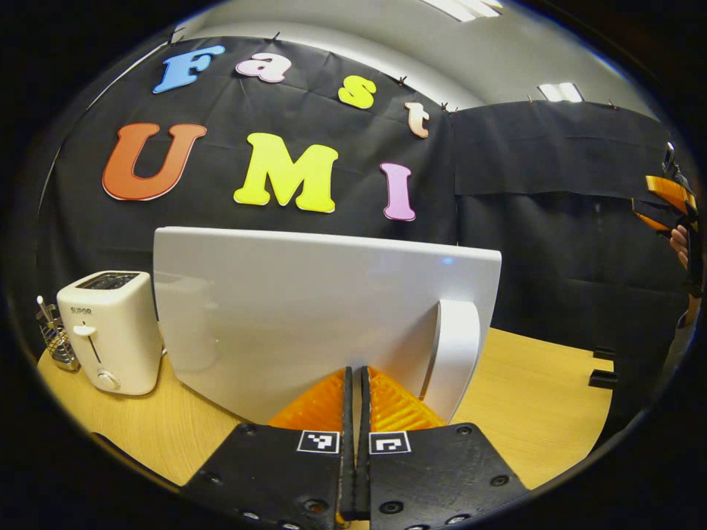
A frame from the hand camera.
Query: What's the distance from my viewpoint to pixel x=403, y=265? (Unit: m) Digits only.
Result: 0.128
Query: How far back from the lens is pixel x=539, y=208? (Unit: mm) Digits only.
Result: 873
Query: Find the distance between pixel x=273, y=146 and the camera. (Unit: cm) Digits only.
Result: 67.1
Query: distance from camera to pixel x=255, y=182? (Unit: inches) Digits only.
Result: 25.8
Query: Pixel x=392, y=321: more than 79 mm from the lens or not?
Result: Yes
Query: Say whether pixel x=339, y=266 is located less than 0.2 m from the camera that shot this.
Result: Yes
